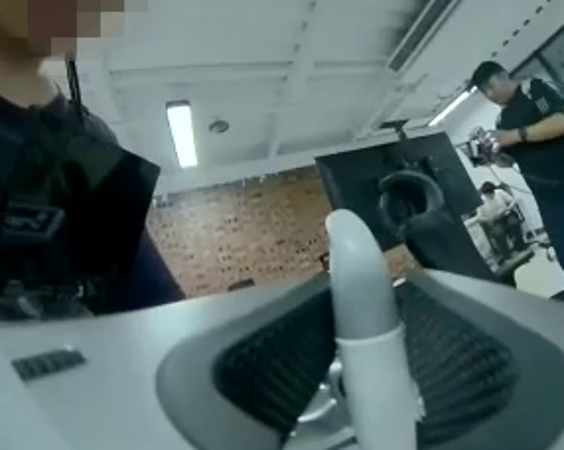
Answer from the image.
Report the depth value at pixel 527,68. 316.3 cm.
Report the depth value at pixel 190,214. 396.5 cm.
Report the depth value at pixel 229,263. 388.6 cm.
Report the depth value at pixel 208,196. 407.6 cm.
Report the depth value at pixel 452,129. 443.7 cm.
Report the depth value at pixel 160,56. 221.2 cm.
